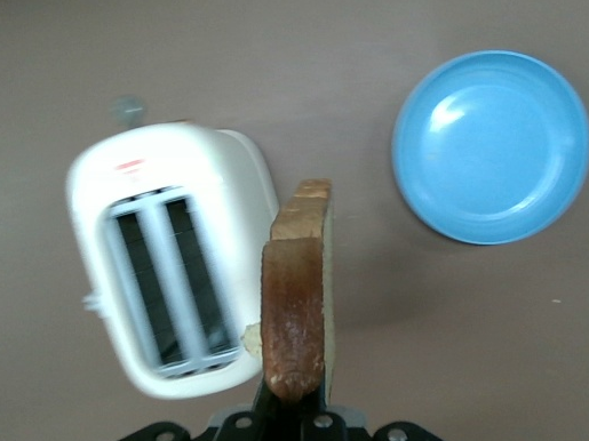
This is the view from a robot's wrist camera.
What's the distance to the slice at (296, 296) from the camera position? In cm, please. 14.1
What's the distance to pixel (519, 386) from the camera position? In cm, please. 49.4
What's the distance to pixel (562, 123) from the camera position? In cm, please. 44.2
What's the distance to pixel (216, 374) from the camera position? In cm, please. 35.2
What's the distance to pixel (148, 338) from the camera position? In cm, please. 36.0
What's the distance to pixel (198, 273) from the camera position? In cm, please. 37.1
